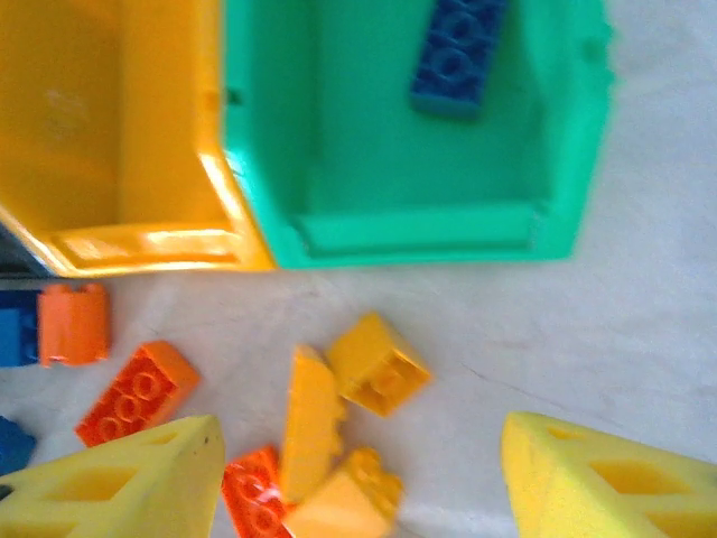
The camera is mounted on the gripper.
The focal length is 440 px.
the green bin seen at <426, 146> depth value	0.209 metres
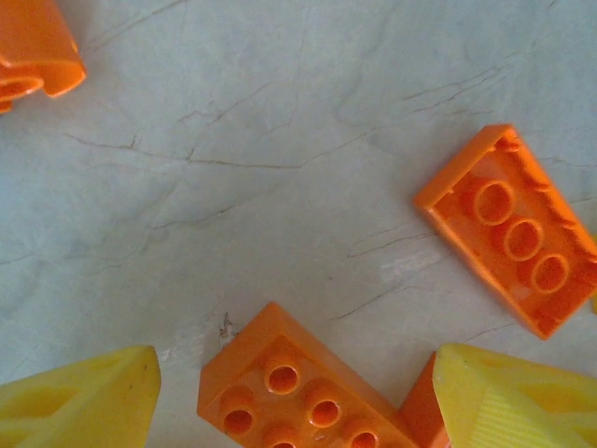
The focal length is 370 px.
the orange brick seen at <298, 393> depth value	0.097 metres
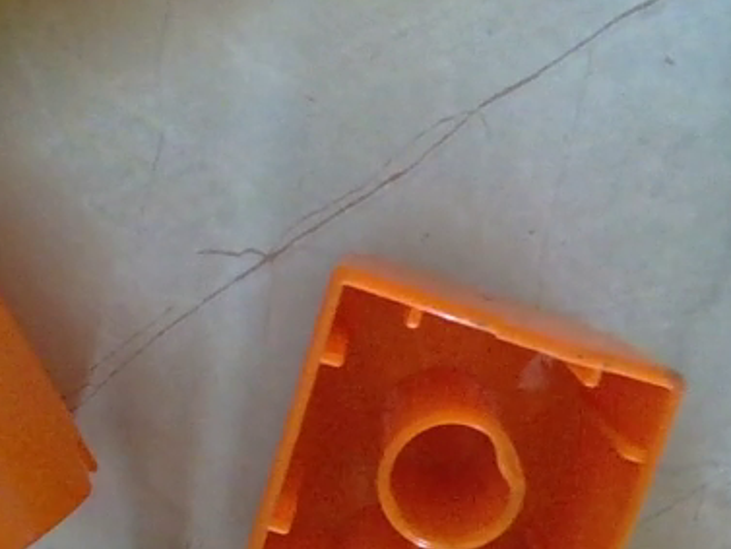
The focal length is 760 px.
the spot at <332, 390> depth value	0.081 metres
